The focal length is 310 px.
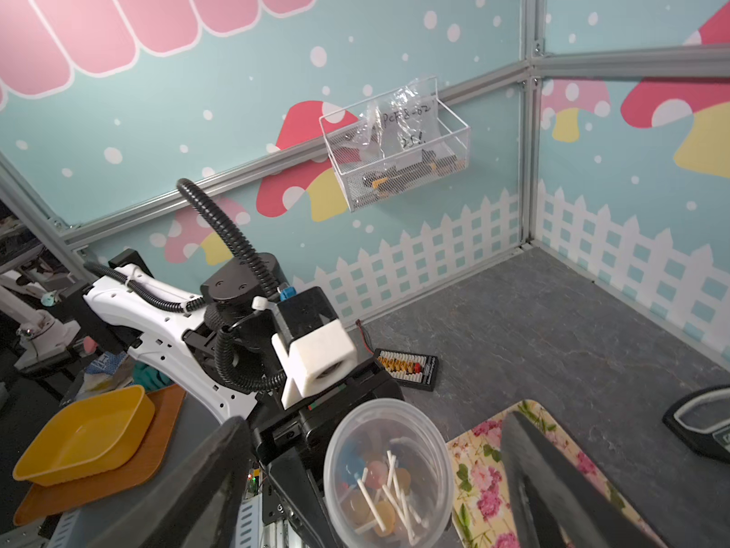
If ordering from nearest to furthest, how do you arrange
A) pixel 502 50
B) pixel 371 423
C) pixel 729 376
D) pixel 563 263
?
pixel 371 423 < pixel 729 376 < pixel 502 50 < pixel 563 263

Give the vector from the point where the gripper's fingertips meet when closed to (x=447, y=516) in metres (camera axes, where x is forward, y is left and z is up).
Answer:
(0.022, -0.029, -0.038)

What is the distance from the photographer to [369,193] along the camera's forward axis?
570mm

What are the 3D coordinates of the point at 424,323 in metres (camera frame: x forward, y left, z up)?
(0.744, -0.144, -0.111)

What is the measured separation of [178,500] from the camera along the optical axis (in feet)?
0.218

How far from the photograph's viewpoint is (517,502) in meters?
0.088

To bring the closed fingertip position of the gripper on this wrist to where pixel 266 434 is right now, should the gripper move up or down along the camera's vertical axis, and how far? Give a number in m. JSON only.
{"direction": "down", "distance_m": 0.050}

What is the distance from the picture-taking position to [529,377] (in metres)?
0.572

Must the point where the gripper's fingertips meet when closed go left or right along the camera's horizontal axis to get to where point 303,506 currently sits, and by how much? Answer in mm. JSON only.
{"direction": "left", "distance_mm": 36}

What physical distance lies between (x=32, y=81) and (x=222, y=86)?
0.913 feet

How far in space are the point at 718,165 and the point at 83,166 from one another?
1042 mm

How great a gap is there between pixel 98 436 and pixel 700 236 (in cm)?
127.2

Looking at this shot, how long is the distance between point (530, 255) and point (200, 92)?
83.1 cm

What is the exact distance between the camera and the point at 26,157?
53.3 centimetres

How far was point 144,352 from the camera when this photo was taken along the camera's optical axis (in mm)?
443

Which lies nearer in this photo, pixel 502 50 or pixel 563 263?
pixel 502 50

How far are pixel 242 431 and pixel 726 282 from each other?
73.4cm

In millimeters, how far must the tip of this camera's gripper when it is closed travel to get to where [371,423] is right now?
46

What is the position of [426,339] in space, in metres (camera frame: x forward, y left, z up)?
(0.707, -0.143, -0.139)

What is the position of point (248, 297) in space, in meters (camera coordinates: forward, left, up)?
(0.230, 0.086, -0.016)

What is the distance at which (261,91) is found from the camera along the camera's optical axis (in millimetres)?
572

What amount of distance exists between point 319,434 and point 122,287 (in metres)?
0.338

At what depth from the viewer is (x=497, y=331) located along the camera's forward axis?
2.188 ft

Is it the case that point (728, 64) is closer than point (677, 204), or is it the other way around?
point (728, 64)

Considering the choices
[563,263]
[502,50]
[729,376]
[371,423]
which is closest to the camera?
[371,423]

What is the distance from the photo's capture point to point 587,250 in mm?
724
